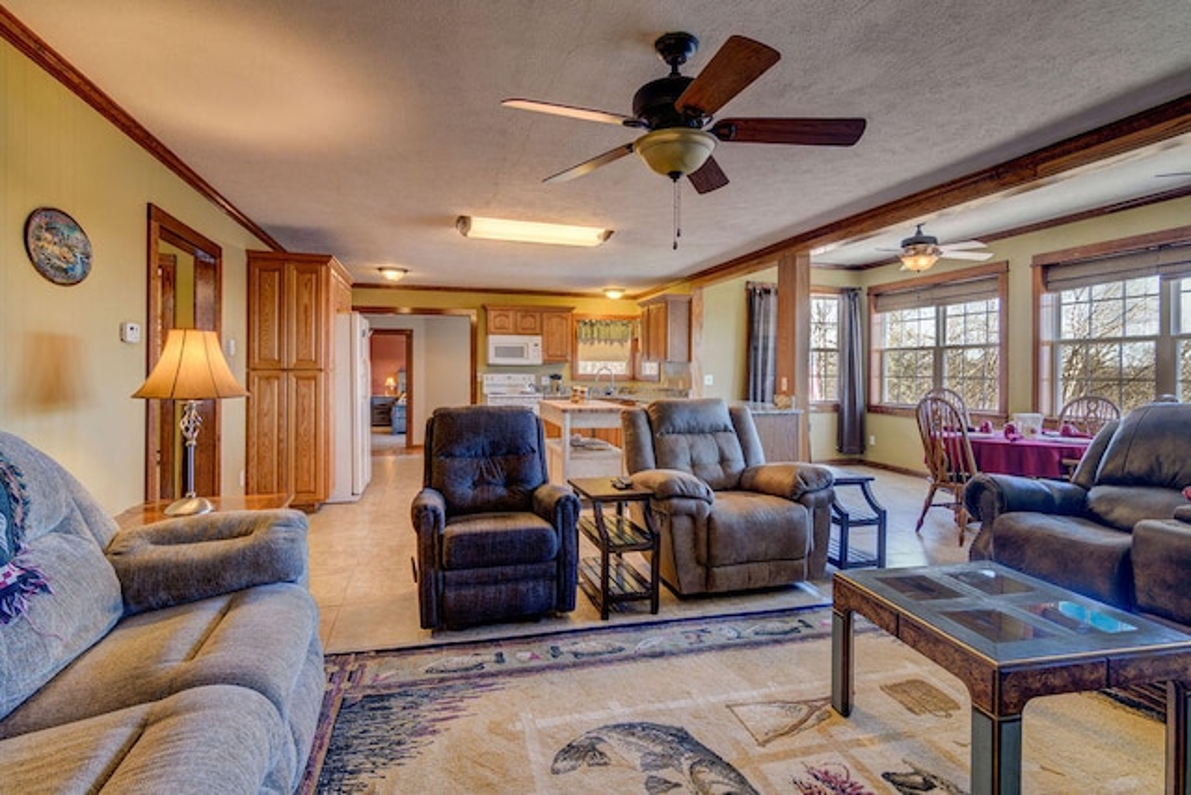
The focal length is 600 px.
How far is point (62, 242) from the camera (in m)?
2.48
